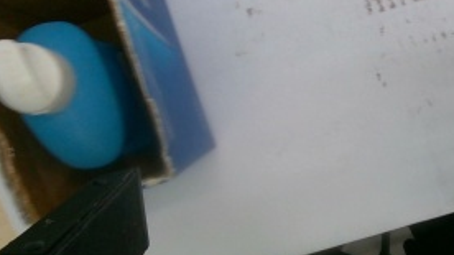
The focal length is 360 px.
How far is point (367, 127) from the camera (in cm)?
36.9
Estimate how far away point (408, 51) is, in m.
0.360
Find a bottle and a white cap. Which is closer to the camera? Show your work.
Bottle: at (74, 102), depth ≈ 18.4 cm
White cap: at (30, 74), depth ≈ 16.3 cm
Depths: 16.3 < 18.4
Answer: white cap
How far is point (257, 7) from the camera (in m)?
0.349
